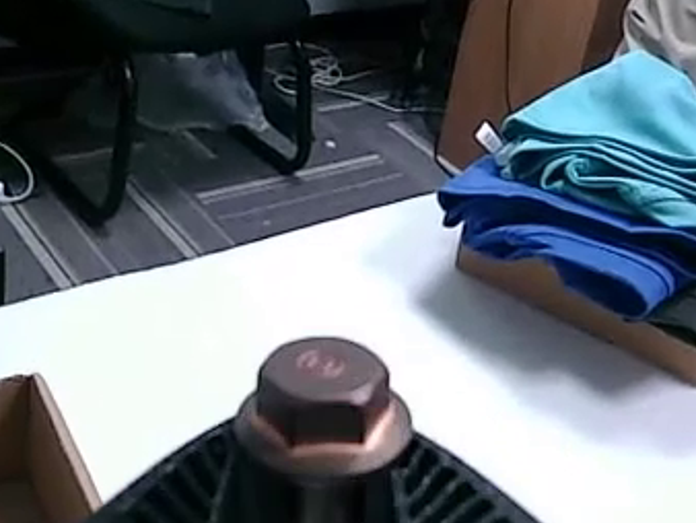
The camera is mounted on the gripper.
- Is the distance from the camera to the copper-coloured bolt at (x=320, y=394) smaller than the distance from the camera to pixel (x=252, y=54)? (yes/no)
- yes
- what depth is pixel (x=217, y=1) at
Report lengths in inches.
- 52.2 in
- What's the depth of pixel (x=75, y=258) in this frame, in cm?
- 129.2 cm
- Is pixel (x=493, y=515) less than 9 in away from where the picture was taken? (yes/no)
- yes
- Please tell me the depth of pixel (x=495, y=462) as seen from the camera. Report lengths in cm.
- 39.2 cm
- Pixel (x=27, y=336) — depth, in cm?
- 39.9 cm
